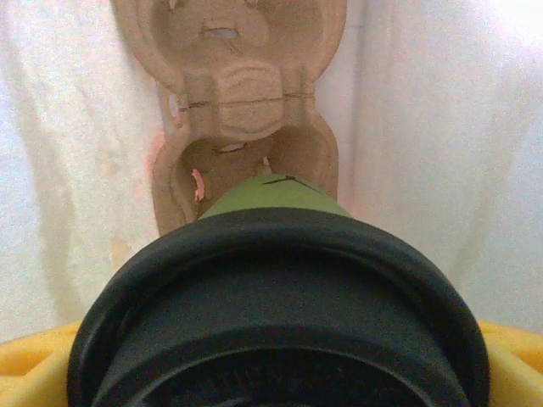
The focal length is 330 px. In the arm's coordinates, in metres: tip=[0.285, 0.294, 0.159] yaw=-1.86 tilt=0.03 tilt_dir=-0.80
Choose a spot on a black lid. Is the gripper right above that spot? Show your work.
Black lid: pixel (280, 297)
Where the gripper would land: (272, 166)
Gap right in the picture ~ 0.000 m
Gap up in the picture ~ 0.034 m (measured parallel to the ground, though from here the point appears below the landing spot)
Picture right, in the arm's axes = (cos(yaw), sin(yaw)) = (cos(-1.86), sin(-1.86)) = (-0.285, -0.958)
Picture up, in the arm's axes = (-sin(yaw), cos(yaw)) = (0.958, -0.285)
Move = gap right * picture right + gap up * picture up = 0.000 * (-0.285, -0.958) + 0.034 * (0.958, -0.285) = (0.033, -0.010) m
Goal = tip + move = (0.285, 0.294) + (0.033, -0.010) = (0.318, 0.284) m
Distance to move = sqrt(0.033**2 + (-0.010)**2) = 0.034 m
Lined up (within 0.02 m)? 0.034 >= 0.02, so no
